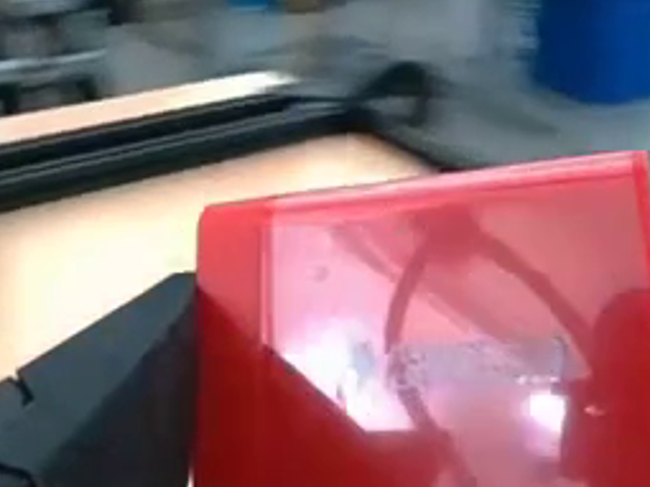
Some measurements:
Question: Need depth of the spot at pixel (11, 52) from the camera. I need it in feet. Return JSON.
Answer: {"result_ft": 6.6}

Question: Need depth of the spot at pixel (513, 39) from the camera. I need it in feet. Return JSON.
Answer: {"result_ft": 10.5}

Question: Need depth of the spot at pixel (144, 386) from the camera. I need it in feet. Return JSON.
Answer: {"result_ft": 0.3}

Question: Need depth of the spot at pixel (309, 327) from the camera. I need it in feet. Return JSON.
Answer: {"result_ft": 0.3}

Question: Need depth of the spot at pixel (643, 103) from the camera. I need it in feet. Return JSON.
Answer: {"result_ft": 10.7}

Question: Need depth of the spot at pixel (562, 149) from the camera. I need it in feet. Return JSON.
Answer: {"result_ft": 9.3}

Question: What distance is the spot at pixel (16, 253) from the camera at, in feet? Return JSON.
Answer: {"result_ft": 1.6}

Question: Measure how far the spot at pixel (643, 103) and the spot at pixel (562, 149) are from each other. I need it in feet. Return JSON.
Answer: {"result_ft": 2.2}

